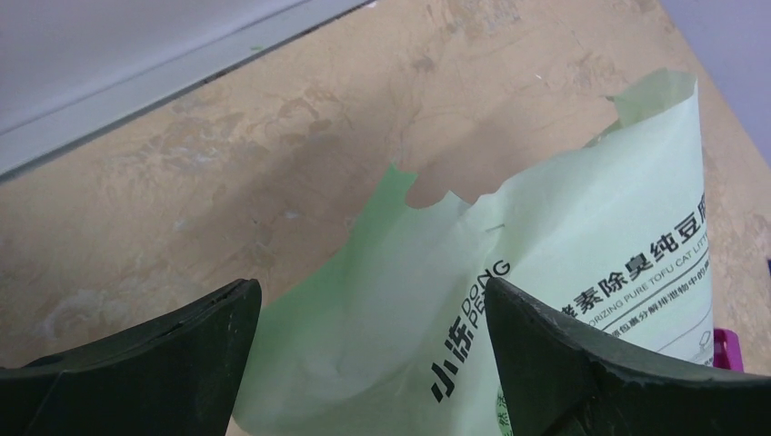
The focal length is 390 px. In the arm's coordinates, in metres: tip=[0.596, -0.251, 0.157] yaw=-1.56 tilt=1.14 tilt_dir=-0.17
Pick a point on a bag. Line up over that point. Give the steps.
Bag: pixel (370, 365)
Going straight down, the gripper lands at: (370, 287)
Error right in the image ≈ 0.000 m
Error up in the image ≈ -0.028 m
Image right, in the arm's axes = (cos(yaw), sin(yaw)) = (cos(-1.56), sin(-1.56)) = (0.011, -1.000)
Image up, in the arm's axes = (-sin(yaw), cos(yaw)) = (1.000, 0.011)
Move = error right × image right + error up × image up = 0.000 × (0.011, -1.000) + (-0.028) × (1.000, 0.011) = (-0.028, 0.000) m
New position = tip + move = (0.596, -0.251) + (-0.028, 0.000) = (0.568, -0.251) m
Length of the move = √((-0.028)² + 0.000²) = 0.028 m
Lined up before moving (within 0.02 m)? 0.028 ≥ 0.02, so no
